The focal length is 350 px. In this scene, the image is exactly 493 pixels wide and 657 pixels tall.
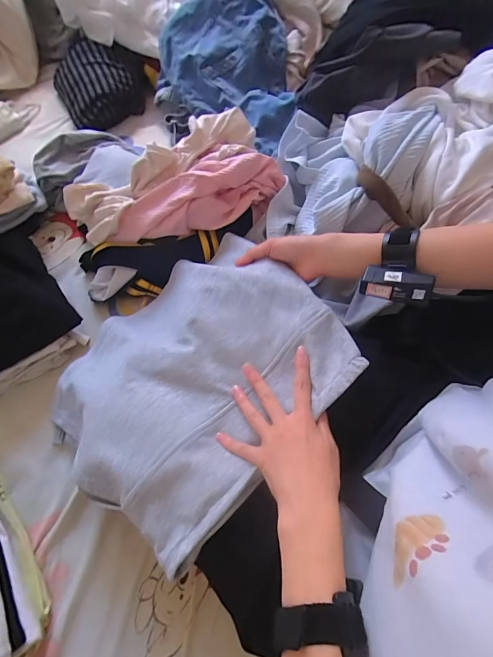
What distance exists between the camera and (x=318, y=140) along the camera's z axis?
22.89 inches

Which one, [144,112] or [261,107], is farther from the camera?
[144,112]

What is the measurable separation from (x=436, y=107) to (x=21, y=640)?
0.849 meters

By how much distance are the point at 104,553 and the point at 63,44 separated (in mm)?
1080

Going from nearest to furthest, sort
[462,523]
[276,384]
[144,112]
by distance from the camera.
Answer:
[462,523], [276,384], [144,112]

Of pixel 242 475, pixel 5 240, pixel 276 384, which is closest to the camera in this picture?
pixel 242 475

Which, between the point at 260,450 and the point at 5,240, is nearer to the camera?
the point at 260,450

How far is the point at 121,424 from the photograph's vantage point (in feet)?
1.272

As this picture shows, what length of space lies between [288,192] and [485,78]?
12.98 inches

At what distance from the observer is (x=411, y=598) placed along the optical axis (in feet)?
0.675

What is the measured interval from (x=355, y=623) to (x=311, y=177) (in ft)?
1.812

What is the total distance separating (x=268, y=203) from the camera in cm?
57.5

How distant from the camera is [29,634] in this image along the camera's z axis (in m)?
0.352

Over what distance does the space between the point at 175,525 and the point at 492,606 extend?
26.4 cm

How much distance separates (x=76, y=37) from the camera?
0.798 m

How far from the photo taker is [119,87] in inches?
29.32

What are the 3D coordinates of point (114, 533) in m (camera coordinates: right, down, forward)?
(-0.175, 0.272, 0.462)

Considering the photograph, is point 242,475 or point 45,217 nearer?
point 242,475

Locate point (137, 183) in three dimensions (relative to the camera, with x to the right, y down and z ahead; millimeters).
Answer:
(-160, -213, 511)

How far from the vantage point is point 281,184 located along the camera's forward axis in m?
0.560

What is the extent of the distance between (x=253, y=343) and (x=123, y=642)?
1.277 feet

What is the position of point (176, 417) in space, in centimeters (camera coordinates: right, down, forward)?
(-7.8, 10.0, 38.9)

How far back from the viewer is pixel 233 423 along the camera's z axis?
399 millimetres
